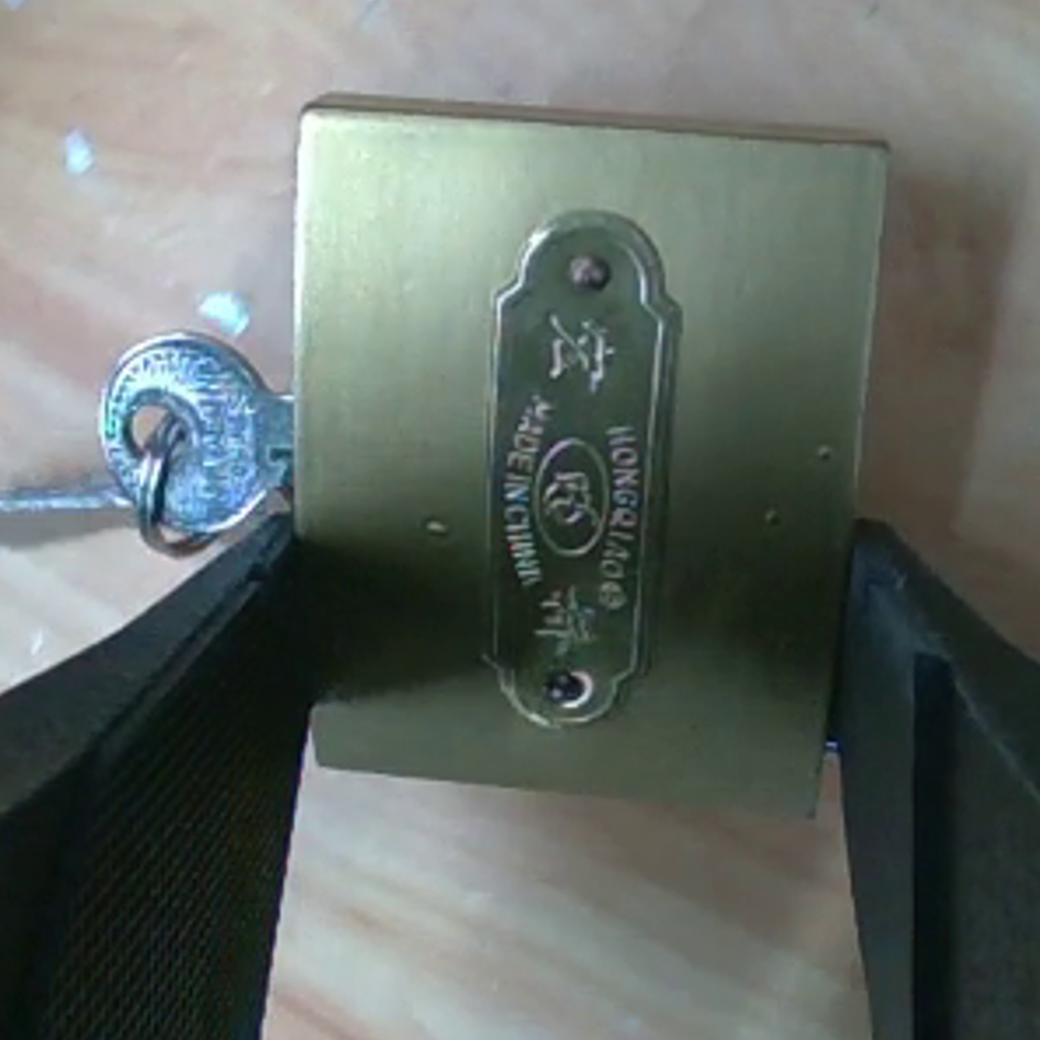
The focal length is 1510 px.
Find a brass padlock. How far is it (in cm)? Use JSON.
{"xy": [586, 285], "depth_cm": 12.8}
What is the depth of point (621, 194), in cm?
12.6
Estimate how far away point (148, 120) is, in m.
0.173
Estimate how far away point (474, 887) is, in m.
0.168
